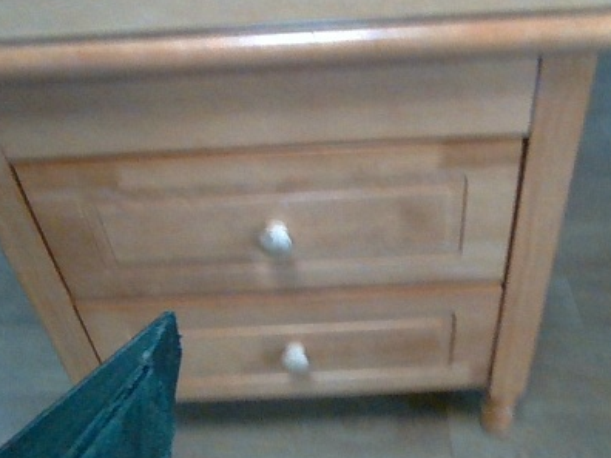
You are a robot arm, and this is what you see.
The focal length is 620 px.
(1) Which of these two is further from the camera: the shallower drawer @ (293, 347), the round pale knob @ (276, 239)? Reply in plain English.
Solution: Of the shallower drawer @ (293, 347) and the round pale knob @ (276, 239), the one sitting further away is the shallower drawer.
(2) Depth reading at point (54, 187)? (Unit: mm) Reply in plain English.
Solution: Looking through the camera, point (54, 187) is about 464 millimetres away.
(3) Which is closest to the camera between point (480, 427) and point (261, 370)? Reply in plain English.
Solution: Out of point (480, 427) and point (261, 370), closest to the camera is point (261, 370).
